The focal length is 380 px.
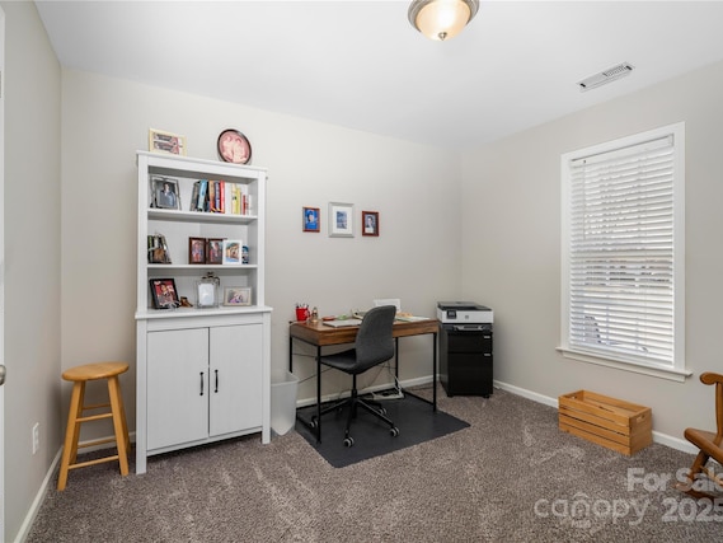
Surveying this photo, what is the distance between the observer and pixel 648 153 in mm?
2836

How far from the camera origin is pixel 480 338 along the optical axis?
3614 mm

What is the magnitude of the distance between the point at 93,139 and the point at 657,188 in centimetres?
392

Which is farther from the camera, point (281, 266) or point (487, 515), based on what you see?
point (281, 266)

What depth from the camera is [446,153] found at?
4.27m

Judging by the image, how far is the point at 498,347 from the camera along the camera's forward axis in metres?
3.94

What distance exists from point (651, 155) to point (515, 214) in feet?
3.76

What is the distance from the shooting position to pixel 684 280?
265cm

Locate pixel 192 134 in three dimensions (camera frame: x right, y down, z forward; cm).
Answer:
(-127, -103, 285)

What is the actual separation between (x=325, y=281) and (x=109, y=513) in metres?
2.18

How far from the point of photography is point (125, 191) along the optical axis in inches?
103

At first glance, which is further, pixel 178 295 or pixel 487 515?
pixel 178 295

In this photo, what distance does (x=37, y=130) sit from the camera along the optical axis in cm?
193

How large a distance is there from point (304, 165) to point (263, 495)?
251 centimetres

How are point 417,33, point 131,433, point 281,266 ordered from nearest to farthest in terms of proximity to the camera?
point 417,33
point 131,433
point 281,266

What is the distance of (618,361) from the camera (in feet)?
9.84

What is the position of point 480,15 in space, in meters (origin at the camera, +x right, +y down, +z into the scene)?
(0.62, -1.32, 2.00)

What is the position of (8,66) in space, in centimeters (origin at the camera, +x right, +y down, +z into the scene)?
(-146, -85, 155)

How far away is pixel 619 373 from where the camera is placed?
2993 millimetres

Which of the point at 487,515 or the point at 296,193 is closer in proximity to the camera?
the point at 487,515

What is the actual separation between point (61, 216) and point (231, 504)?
2.04m

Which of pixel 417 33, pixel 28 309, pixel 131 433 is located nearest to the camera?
pixel 28 309

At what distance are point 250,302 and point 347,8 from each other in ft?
6.45
